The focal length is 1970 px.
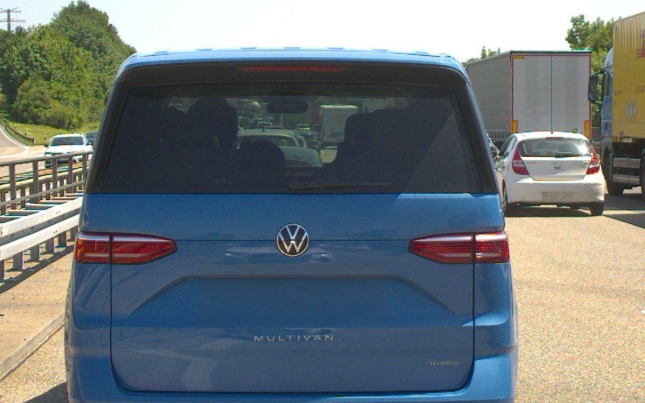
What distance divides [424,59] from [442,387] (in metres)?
1.37

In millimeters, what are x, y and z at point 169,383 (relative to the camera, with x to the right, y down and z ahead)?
(-603, 709, 7759)

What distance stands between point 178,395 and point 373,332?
0.81 metres

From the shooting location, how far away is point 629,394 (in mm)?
11572

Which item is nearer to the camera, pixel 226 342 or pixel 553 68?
pixel 226 342

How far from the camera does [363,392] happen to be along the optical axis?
774 cm

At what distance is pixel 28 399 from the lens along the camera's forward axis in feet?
36.8

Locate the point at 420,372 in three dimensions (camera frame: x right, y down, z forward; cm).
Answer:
(38, 67, 773)

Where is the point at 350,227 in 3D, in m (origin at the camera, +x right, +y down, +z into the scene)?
(0.11, 0.10, 7.69)

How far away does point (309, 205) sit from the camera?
25.3 ft

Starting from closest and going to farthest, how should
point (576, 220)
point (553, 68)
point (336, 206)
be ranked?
point (336, 206)
point (576, 220)
point (553, 68)

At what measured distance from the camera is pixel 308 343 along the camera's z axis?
771 centimetres

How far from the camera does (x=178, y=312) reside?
777cm

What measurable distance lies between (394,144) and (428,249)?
45 centimetres

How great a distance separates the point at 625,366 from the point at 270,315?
5435mm

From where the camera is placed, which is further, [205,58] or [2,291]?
[2,291]

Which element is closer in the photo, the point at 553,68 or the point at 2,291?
the point at 2,291

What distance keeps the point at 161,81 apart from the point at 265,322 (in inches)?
41.4

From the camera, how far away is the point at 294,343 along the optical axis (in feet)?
25.3

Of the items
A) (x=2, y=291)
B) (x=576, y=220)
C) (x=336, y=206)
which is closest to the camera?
(x=336, y=206)

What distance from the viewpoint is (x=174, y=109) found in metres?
7.92

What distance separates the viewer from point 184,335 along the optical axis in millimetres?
7735

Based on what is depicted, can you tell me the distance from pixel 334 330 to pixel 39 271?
39.5ft
